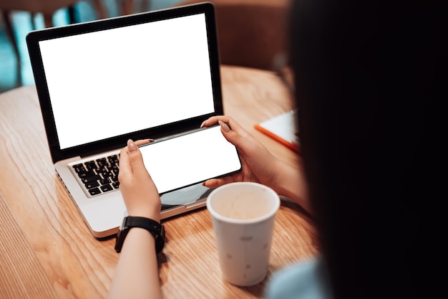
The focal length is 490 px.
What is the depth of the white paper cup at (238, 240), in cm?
66.5
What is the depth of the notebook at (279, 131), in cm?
108.2
